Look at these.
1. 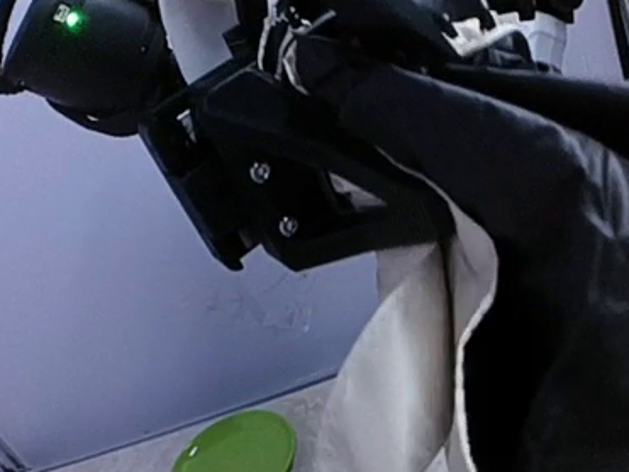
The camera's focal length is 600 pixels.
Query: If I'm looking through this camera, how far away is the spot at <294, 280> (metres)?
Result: 0.721 m.
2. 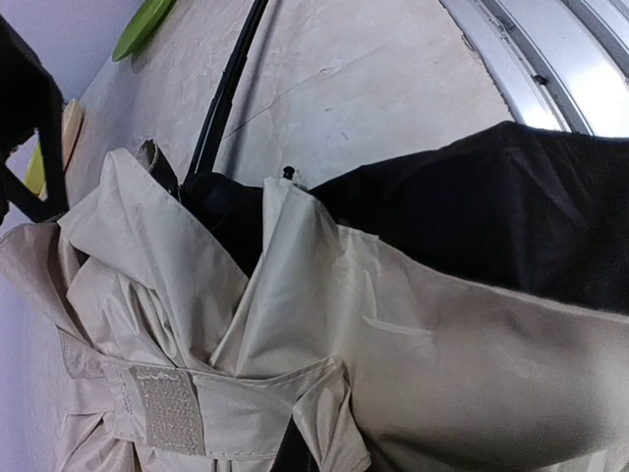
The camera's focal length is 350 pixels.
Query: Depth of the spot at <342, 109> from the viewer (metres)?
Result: 0.129 m.
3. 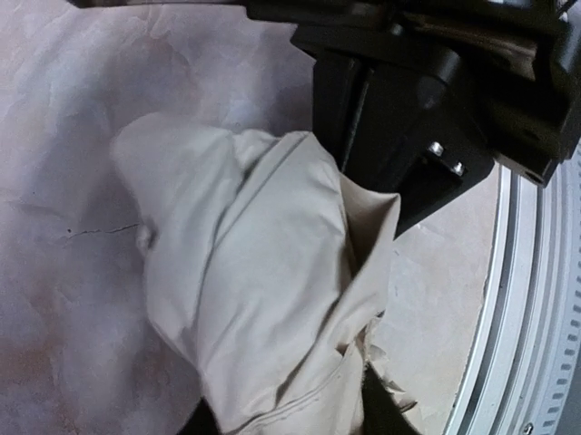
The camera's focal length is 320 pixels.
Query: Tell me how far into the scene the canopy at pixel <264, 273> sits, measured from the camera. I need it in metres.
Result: 0.065 m.
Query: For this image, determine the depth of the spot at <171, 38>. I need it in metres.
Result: 0.132 m.
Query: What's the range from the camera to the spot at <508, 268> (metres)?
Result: 0.153 m.
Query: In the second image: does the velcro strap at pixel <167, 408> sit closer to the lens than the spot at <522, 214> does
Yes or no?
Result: No.
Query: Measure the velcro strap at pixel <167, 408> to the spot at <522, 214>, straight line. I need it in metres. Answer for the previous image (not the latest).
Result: 0.135 m.
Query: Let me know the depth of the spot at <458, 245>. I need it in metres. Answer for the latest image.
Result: 0.147 m.
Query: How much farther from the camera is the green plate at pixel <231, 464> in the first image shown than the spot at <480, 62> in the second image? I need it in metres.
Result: 0.501 m.
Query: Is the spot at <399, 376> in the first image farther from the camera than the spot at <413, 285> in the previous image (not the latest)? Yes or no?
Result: Yes.
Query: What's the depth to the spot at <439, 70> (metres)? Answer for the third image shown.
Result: 0.064 m.
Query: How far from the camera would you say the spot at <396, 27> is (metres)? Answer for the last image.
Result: 0.076 m.
